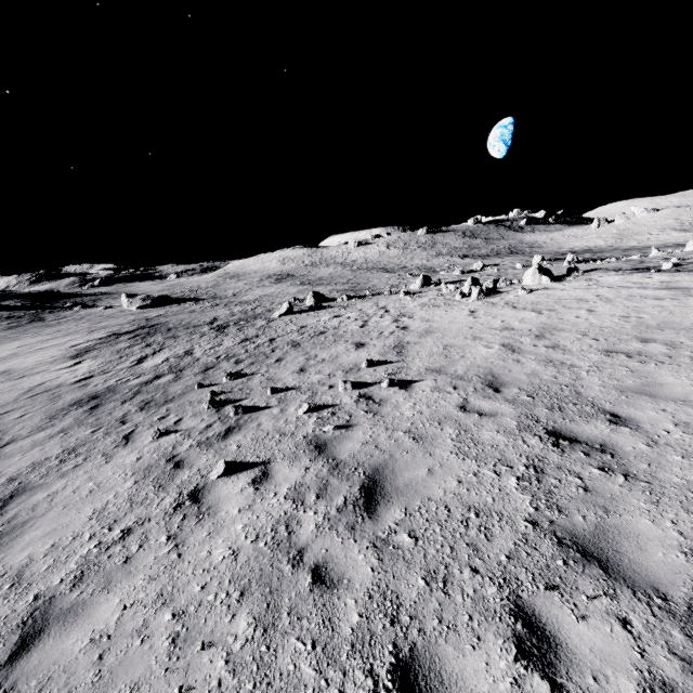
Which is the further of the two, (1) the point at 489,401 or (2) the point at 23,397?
(2) the point at 23,397

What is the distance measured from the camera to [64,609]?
3.86 metres

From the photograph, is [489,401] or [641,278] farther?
[641,278]

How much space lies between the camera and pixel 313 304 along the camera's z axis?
29.9 m

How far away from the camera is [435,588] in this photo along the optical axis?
3.39m

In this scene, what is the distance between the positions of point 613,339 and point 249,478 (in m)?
9.19

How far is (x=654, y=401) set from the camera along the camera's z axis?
588 centimetres

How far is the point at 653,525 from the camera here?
3.64m

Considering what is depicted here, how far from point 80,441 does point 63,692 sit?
23.1ft

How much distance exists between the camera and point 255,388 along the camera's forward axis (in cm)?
1047

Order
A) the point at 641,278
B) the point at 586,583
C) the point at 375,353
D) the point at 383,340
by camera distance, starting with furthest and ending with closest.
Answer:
the point at 641,278 > the point at 383,340 > the point at 375,353 > the point at 586,583

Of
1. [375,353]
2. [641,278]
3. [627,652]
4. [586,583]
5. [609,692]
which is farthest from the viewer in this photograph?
[641,278]

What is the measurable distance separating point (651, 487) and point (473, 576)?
2533 millimetres

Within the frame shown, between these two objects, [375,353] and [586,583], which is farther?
[375,353]

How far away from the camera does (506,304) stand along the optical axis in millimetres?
15367

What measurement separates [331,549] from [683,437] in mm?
5098

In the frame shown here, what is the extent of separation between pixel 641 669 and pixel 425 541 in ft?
6.22

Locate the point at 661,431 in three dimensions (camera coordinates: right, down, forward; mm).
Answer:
(4621, 1249, 5090)

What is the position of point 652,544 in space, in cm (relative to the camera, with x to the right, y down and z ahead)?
(305, 197, 345)

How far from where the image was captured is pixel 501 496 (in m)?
4.41

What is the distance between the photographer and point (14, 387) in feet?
52.7

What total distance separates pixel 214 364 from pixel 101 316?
43.3 m

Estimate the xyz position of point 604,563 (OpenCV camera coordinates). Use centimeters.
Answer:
(249, 210, 334)
